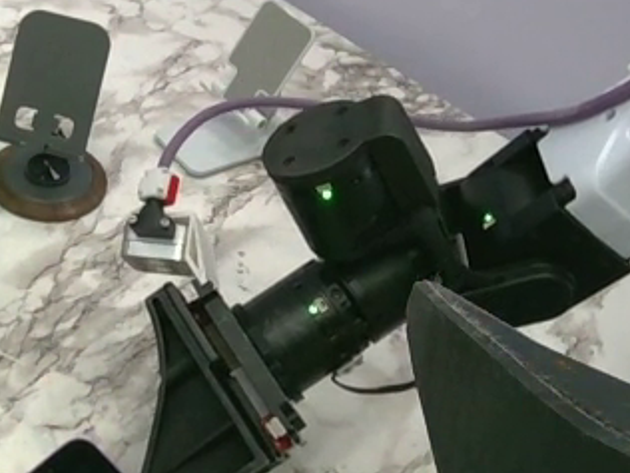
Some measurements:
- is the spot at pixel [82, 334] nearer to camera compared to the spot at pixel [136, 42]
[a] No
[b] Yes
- b
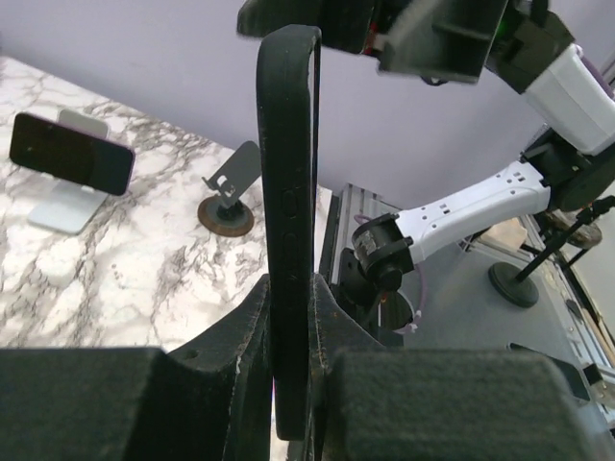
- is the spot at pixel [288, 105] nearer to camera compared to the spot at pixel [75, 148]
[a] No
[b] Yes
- b
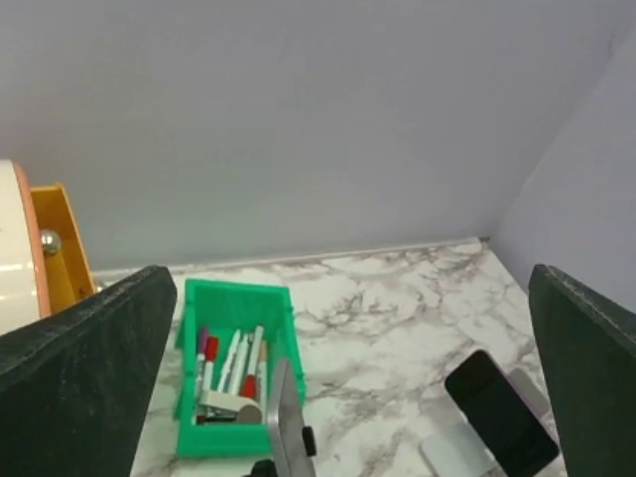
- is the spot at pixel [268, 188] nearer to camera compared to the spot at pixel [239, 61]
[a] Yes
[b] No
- b
